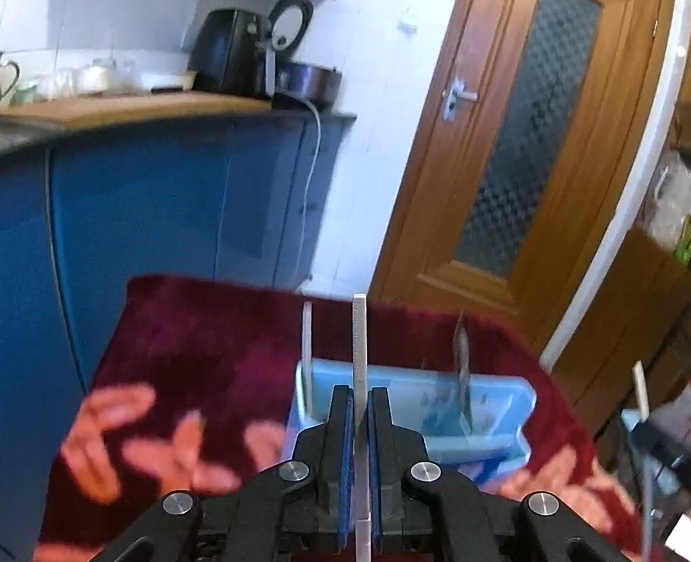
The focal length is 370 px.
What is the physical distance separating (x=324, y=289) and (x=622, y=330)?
1292 mm

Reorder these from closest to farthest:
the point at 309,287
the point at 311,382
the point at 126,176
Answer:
the point at 311,382 → the point at 126,176 → the point at 309,287

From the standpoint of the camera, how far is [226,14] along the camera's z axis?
0.862m

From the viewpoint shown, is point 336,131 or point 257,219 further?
point 336,131

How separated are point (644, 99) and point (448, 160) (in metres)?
0.890

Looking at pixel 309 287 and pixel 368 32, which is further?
pixel 309 287

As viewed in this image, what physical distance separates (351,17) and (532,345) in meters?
1.641

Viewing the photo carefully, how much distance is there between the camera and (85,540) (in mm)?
172

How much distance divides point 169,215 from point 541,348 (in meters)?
1.581

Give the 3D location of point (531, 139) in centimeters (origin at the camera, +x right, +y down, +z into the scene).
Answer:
(70.4, -55.2, 124.3)

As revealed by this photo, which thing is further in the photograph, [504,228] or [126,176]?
[504,228]

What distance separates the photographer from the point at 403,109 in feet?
4.511

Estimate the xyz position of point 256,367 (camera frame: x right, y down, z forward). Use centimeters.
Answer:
(-9.5, 9.0, 38.4)

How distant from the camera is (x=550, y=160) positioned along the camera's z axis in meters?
1.250

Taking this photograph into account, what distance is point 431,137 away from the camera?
1.359m

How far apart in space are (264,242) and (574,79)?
130.2cm

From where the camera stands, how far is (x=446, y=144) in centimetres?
135.2

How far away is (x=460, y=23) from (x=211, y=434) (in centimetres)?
150.3

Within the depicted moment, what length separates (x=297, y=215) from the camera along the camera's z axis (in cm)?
136.2

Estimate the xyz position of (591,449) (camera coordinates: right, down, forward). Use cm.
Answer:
(31.7, 21.5, 37.3)

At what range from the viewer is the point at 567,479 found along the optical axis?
1.100 ft

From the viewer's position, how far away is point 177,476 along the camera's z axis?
0.259 m

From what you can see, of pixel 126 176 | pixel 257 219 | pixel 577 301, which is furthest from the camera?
pixel 577 301
